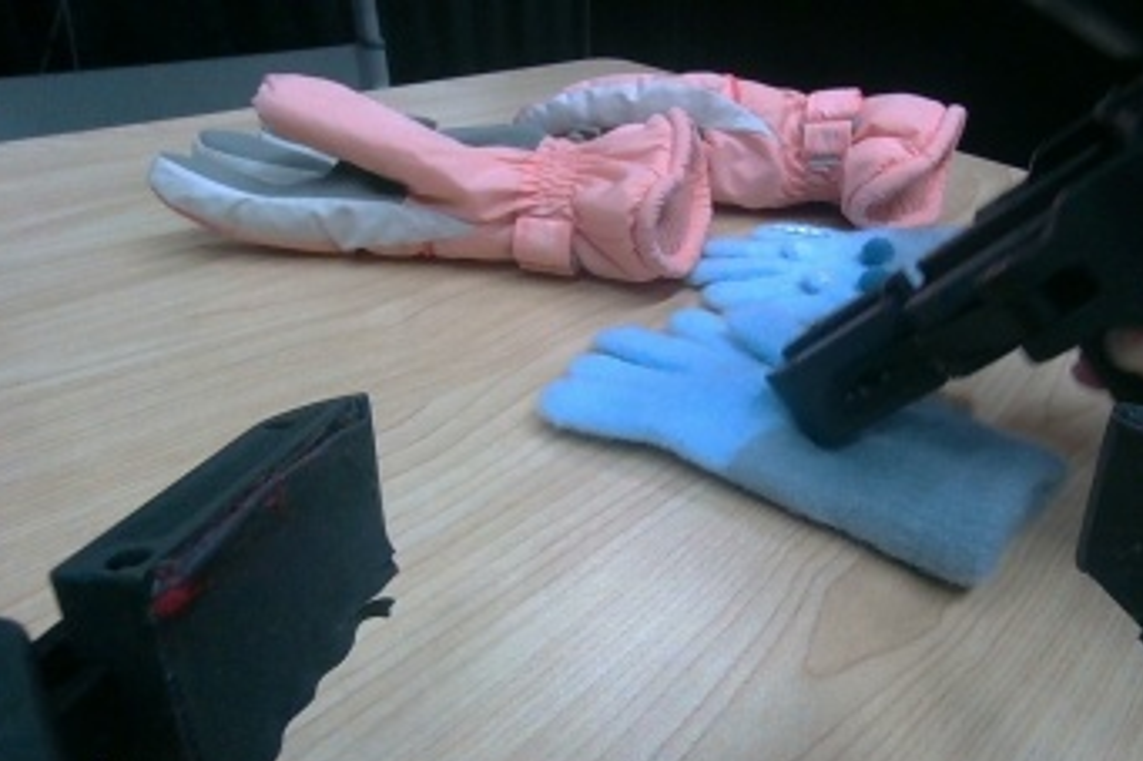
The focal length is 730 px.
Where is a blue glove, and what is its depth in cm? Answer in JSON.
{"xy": [936, 484], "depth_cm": 17.3}
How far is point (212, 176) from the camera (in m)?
0.27
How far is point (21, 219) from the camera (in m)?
0.30
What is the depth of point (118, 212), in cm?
31.2
